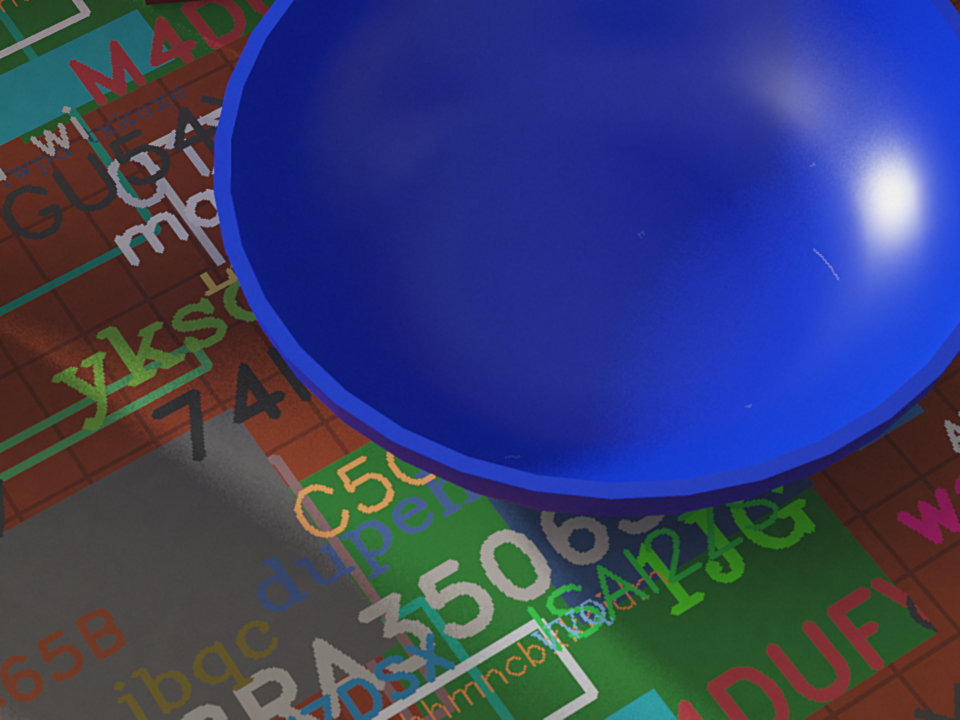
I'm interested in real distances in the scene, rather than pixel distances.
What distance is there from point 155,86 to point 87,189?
0.094 ft

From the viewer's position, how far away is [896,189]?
44.1 cm

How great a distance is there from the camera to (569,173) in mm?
458

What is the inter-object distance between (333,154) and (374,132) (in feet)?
0.037

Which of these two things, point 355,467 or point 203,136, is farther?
point 203,136

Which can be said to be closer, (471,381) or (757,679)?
(757,679)

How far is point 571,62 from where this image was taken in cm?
46.8

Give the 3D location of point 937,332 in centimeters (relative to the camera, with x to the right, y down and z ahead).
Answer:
(8.1, -0.5, 41.1)

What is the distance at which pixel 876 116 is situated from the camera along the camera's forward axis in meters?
0.448

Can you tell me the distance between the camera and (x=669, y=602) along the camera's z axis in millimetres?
412

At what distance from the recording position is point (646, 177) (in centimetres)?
45.7

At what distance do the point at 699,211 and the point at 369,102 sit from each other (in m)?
0.068

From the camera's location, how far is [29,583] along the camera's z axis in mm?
415

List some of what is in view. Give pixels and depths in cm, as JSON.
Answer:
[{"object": "bowl", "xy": [602, 233], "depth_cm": 45.0}]

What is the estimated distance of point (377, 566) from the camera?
1.365 feet

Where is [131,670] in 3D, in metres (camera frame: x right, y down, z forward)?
(-0.061, 0.054, 0.406)

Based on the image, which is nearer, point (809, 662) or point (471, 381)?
point (809, 662)

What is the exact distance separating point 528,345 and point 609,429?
2.4 centimetres
